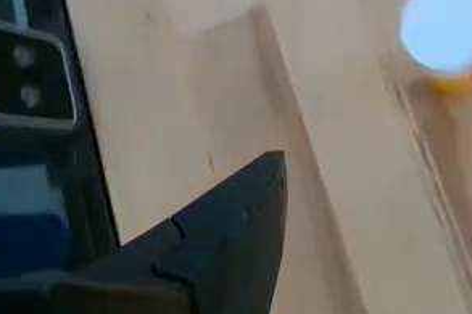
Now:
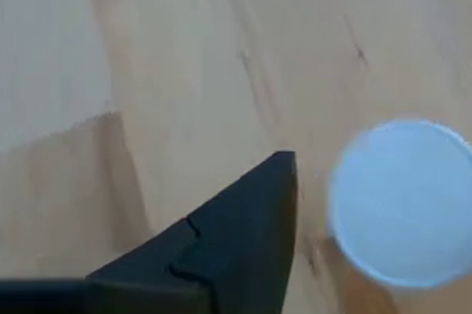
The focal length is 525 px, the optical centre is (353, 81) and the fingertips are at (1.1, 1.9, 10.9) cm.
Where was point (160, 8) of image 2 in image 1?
out of view
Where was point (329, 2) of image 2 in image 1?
out of view
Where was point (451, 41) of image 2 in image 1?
out of view
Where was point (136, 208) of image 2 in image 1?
[281, 73]
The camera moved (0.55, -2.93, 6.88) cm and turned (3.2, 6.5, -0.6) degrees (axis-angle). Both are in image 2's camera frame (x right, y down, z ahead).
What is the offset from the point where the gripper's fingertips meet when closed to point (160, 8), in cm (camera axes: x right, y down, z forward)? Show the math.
Match in image 1: out of view, so can't triangulate
Estimated depth ≈ 15.9 cm
Right of the camera = (x - centre x) × depth / focal length = (160 - 353) × 15.9 / 525 = -5.8 cm
Down from the camera = (y - centre y) × depth / focal length = (8 - 81) × 15.9 / 525 = -2.2 cm
Offset = (right, down, depth) - fingertips = (-5.8, -2.2, 15.9) - (1.1, 1.9, 10.9) = (-6.9, -4.1, 5.0) cm
Between the fingers? no
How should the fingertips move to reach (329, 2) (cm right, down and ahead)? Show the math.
Match in image 1: out of view, so can't triangulate
Estimated depth ≈ 15.5 cm
Right of the camera = (x - centre x) × depth / focal length = (329 - 353) × 15.5 / 525 = -0.7 cm
Down from the camera = (y - centre y) × depth / focal length = (2 - 81) × 15.5 / 525 = -2.3 cm
Offset = (right, down, depth) - fingertips = (-0.7, -2.3, 15.5) - (1.1, 1.9, 10.9) = (-1.8, -4.2, 4.6) cm
Between the fingers? no
